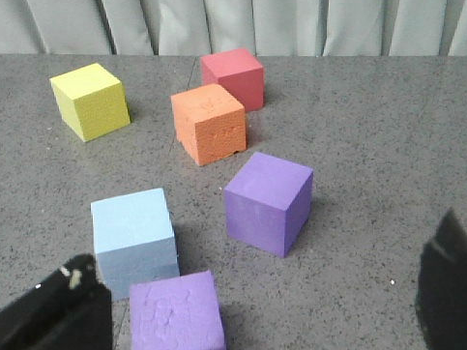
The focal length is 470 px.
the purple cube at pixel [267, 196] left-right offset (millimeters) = right 9
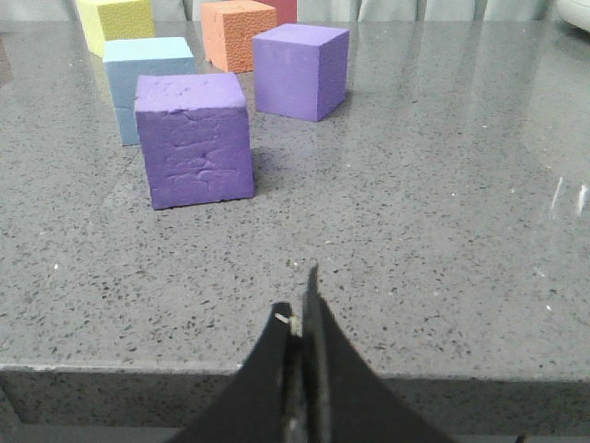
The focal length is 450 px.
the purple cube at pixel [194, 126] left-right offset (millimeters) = left 56
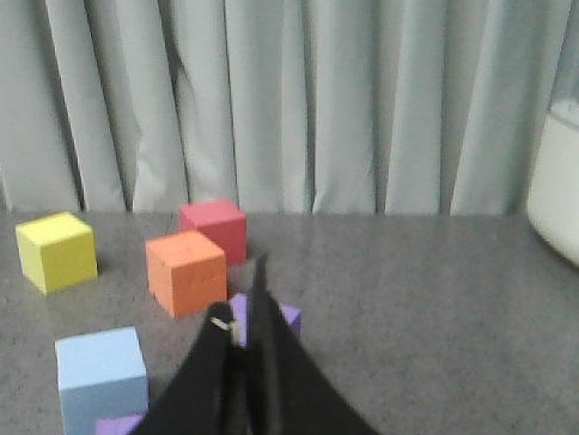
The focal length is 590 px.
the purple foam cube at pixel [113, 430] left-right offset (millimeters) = left 79
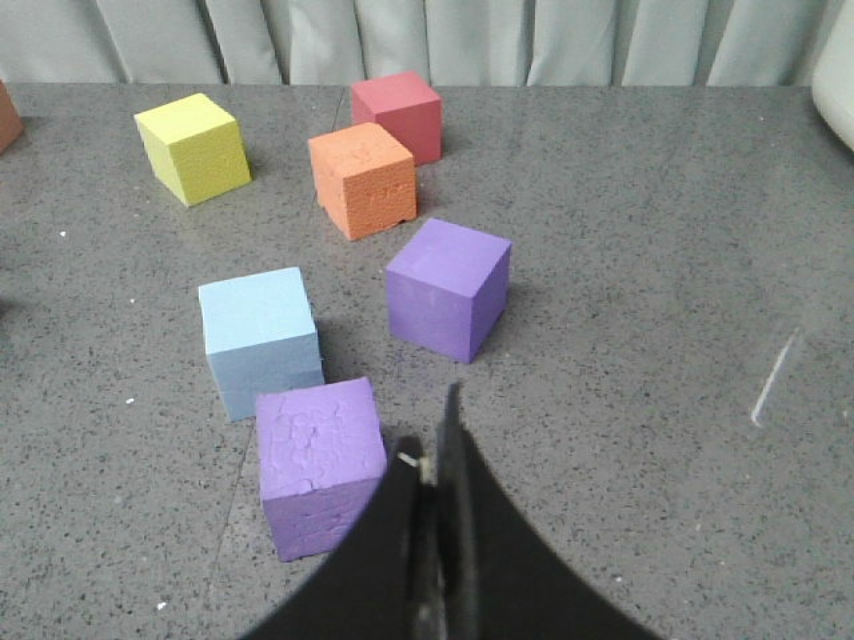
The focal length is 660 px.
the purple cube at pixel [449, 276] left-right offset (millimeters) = right 11
